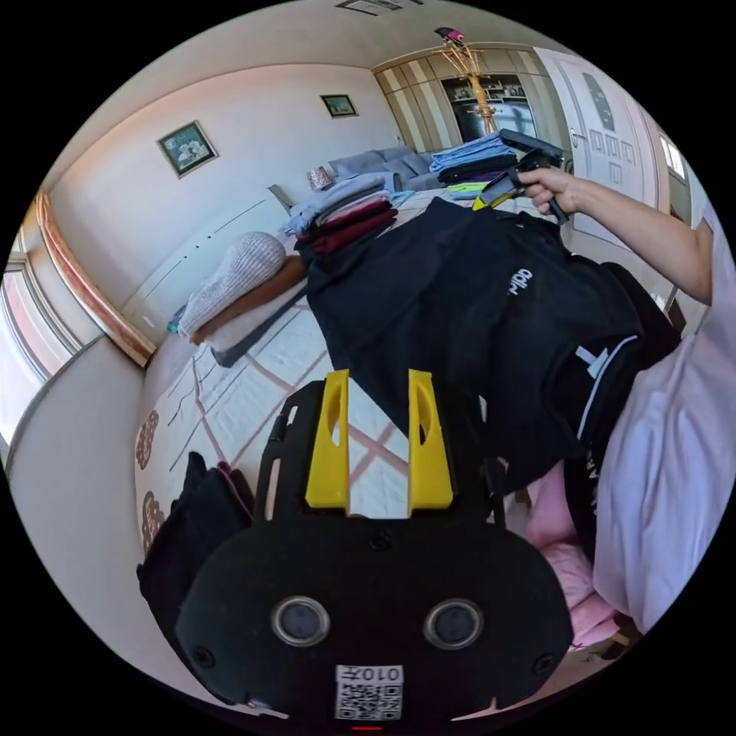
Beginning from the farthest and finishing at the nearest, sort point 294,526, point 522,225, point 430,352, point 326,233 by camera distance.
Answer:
point 326,233
point 522,225
point 430,352
point 294,526

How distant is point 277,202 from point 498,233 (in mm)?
2806

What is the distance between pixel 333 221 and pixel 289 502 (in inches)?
35.26

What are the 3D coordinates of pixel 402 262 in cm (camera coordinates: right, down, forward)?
(9.5, -33.2, 57.8)

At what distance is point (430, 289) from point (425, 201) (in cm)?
106.4

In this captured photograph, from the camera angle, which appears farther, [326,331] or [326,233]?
[326,233]

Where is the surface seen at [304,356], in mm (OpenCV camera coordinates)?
(-163, -48, 516)

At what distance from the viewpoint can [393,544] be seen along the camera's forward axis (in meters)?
0.046

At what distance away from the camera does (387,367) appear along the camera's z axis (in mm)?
375

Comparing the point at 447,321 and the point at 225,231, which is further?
the point at 225,231

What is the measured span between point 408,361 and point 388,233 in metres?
0.625

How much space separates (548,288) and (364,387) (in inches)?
19.09

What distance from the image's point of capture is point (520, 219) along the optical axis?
52.2 cm

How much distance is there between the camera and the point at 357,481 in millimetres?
288

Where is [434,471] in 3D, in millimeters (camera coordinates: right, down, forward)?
(23, 34, 70)

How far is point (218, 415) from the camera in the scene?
519mm

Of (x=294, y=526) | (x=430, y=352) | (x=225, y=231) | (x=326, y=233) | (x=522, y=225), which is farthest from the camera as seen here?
(x=225, y=231)

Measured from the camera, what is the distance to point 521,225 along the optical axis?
52.0 centimetres

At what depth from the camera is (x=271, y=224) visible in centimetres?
212.6

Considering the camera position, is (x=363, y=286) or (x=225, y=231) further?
(x=225, y=231)

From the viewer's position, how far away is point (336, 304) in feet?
1.893

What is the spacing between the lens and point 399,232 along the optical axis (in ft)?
2.263

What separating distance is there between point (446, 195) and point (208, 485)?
167.3 centimetres
